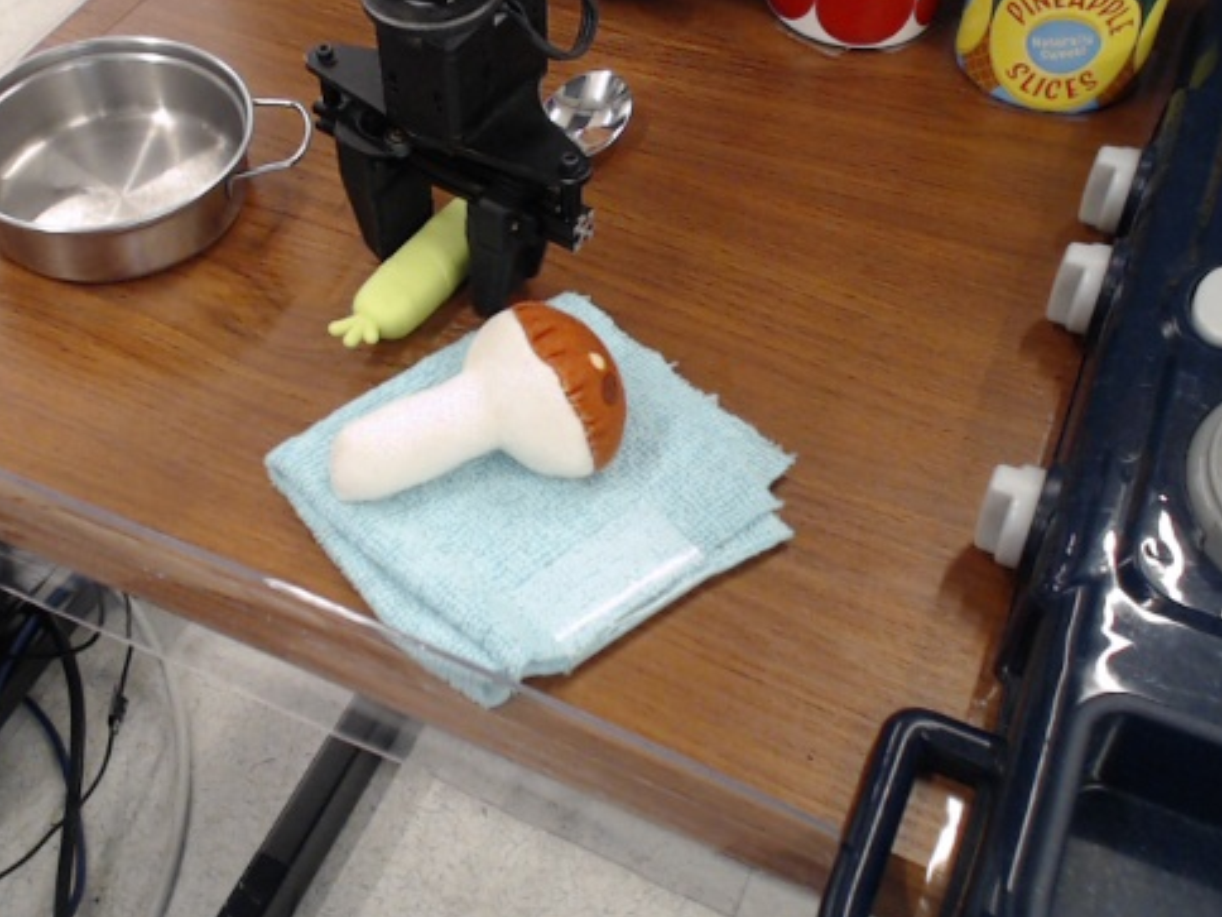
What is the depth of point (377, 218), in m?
0.488
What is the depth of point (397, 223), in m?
0.498
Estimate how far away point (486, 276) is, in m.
0.467
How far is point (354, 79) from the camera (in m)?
0.464
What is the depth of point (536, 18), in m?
0.446
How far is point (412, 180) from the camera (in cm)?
49.5
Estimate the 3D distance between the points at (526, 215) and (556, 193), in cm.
1.5
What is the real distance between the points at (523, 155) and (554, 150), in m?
0.009
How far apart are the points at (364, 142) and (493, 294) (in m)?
0.061
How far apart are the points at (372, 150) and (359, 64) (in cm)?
2.6
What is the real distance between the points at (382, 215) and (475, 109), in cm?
6.3
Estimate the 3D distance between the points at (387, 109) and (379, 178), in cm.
3.3
